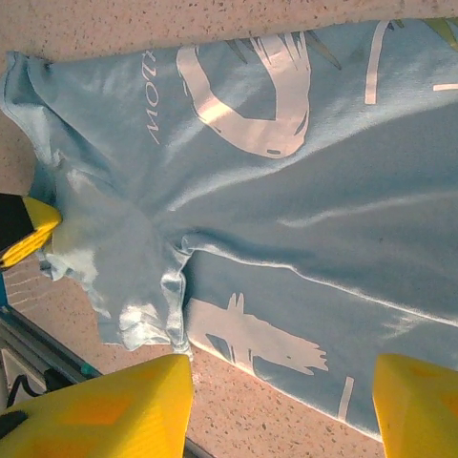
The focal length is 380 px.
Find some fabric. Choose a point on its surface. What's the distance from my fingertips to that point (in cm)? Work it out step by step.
Where the fingertips would meet: pixel (281, 371), depth ≈ 9.3 cm
Fabric: pixel (356, 193), depth ≈ 19.0 cm
Forward = object depth - fingertip depth = 19.0 - 9.3 = 9.7 cm
Right of the fingertips ≈ 3.9 cm
Down from the fingertips ≈ -5.5 cm
Straight-line distance = √(forward² + right² + down²) = √(9.7² + 3.9² + (-5.5)²) = 11.8 cm
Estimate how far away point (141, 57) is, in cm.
25.3
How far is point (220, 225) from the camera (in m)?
0.25
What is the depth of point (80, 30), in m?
0.30
